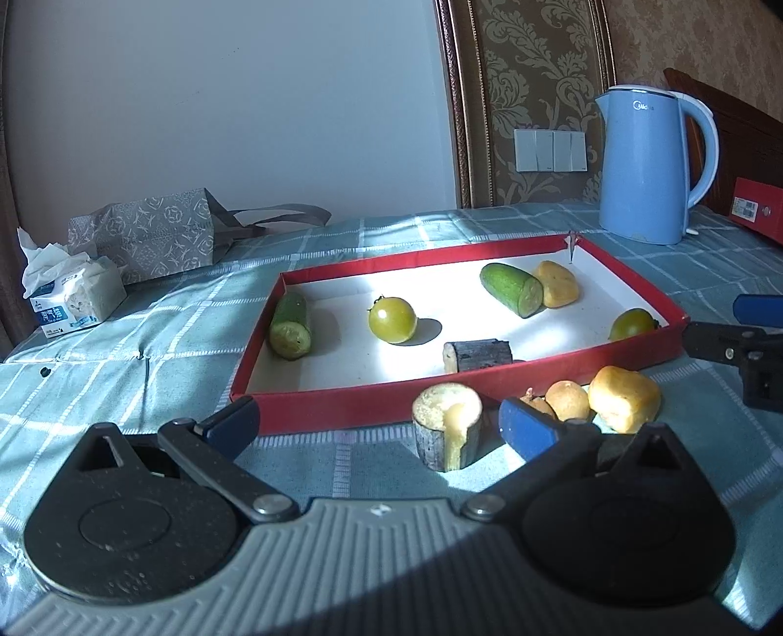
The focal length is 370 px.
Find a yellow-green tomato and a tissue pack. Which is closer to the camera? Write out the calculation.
Yellow-green tomato: at (391, 319), depth ≈ 26.0 cm
Tissue pack: at (74, 293), depth ≈ 35.6 cm
Comparison: 26.0 < 35.6
Closer to the camera: yellow-green tomato
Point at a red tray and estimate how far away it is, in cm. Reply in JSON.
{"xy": [341, 398], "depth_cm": 18.9}
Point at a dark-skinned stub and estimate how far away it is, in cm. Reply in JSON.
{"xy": [477, 354], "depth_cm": 19.8}
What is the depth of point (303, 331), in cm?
26.4
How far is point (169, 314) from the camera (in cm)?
37.9
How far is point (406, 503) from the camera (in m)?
0.060
